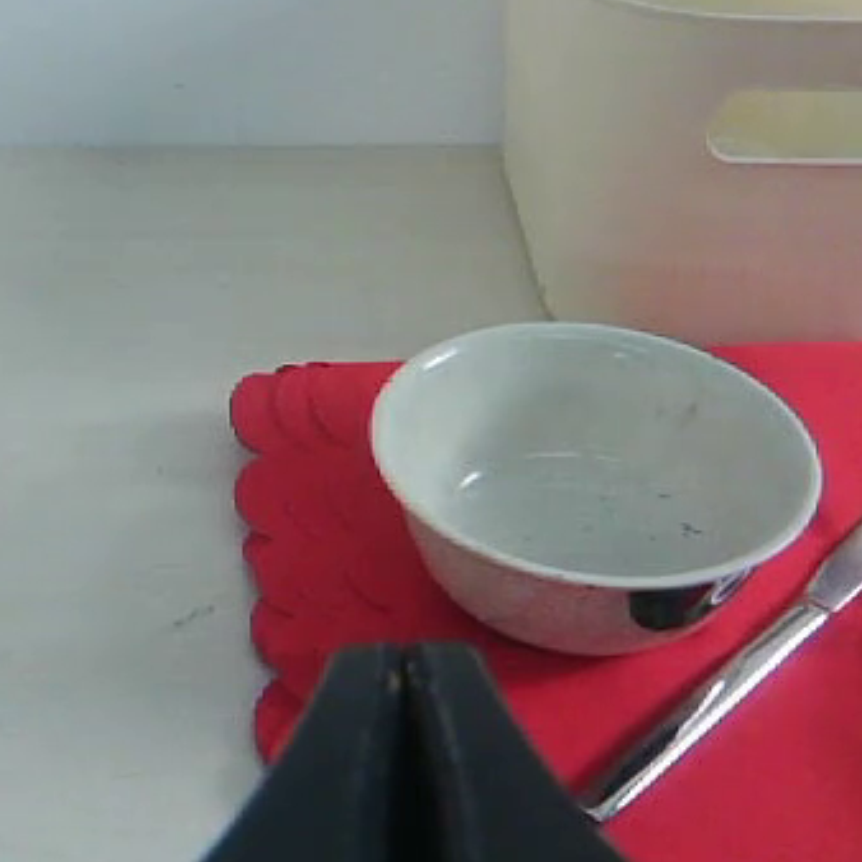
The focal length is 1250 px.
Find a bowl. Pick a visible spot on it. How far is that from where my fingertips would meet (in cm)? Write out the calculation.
Where the fingertips would meet: at (407, 737), depth ≈ 12.0 cm
Bowl: at (595, 478), depth ≈ 40.4 cm
Forward = object depth − fingertip depth = 40.4 − 12.0 = 28.4 cm
Right of the fingertips ≈ 6.4 cm
Down from the fingertips ≈ -0.8 cm
Distance = √(forward² + right² + down²) = √(28.4² + 6.4² + (-0.8)²) = 29.1 cm
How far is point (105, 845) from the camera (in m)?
0.30
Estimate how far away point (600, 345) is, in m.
0.38
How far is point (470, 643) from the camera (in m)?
0.35
